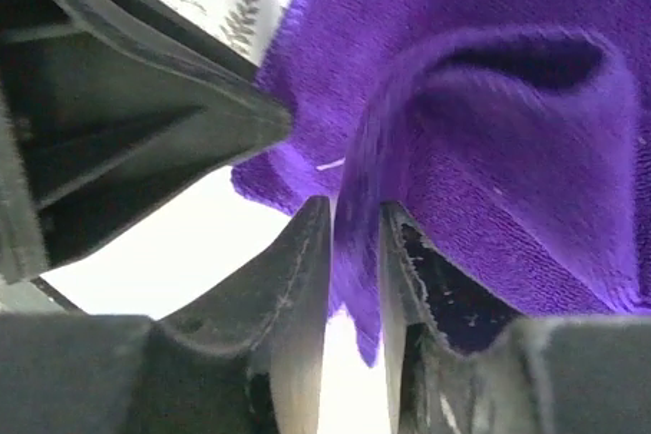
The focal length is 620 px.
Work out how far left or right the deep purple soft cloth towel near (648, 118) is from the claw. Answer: Right: 7.0 centimetres.
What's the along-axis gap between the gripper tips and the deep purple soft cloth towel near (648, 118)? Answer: 1.4 centimetres.
